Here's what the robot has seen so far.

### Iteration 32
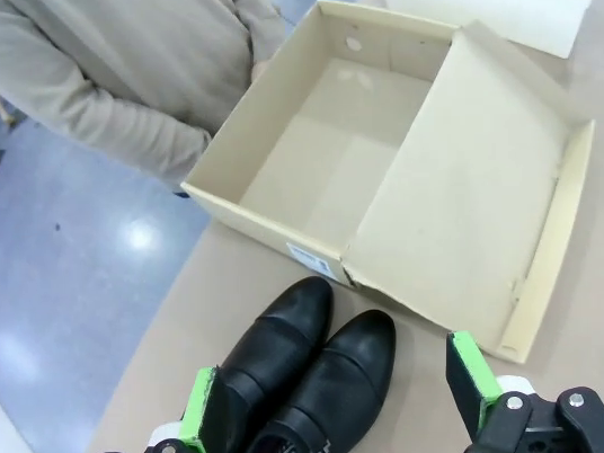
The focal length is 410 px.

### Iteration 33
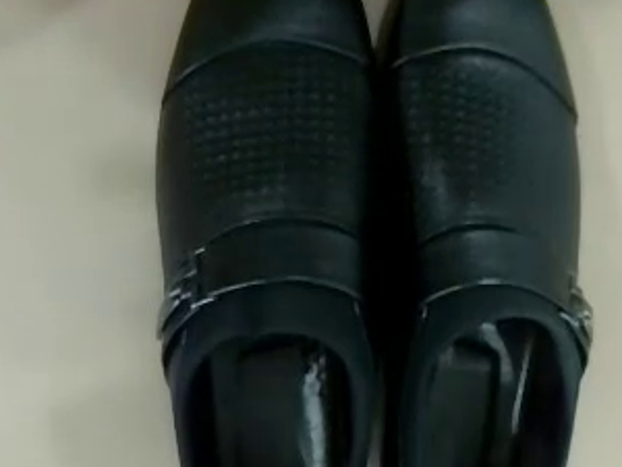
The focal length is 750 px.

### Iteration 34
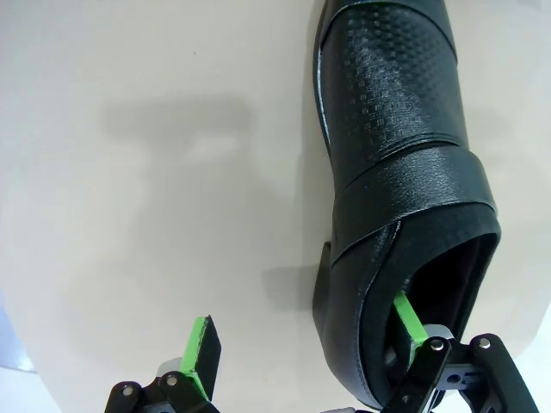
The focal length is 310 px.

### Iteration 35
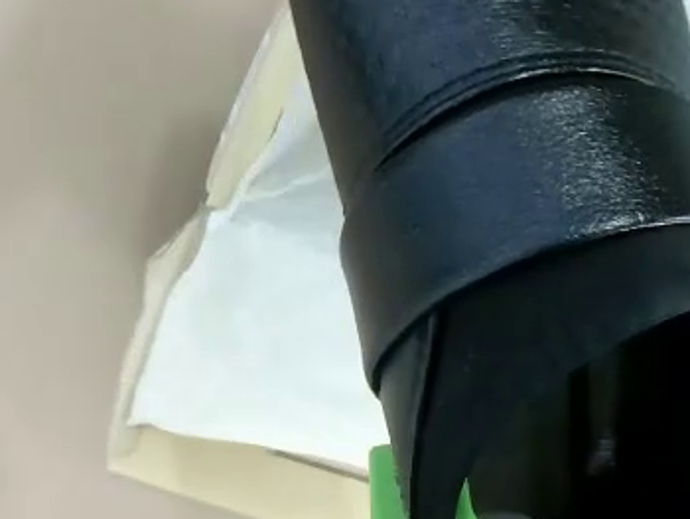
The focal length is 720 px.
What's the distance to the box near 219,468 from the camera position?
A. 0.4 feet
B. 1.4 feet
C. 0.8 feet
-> B. 1.4 feet
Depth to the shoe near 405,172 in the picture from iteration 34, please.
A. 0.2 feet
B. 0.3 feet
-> B. 0.3 feet
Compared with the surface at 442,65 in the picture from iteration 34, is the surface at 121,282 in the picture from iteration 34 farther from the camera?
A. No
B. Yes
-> B. Yes
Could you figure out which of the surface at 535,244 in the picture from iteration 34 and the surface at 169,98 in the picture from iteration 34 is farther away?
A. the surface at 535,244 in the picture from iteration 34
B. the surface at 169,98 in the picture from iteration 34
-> A. the surface at 535,244 in the picture from iteration 34
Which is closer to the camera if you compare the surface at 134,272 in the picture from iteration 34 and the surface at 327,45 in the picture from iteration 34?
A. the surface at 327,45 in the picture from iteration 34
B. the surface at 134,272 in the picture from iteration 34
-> A. the surface at 327,45 in the picture from iteration 34
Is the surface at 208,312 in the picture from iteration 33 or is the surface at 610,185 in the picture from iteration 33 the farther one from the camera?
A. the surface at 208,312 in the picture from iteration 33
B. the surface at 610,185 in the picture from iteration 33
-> B. the surface at 610,185 in the picture from iteration 33
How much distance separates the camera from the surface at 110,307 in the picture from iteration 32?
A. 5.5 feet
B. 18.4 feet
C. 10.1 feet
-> A. 5.5 feet
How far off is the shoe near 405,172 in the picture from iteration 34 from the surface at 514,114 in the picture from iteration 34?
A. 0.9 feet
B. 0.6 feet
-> B. 0.6 feet
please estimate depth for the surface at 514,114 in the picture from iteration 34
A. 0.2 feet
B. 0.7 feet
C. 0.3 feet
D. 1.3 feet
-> B. 0.7 feet
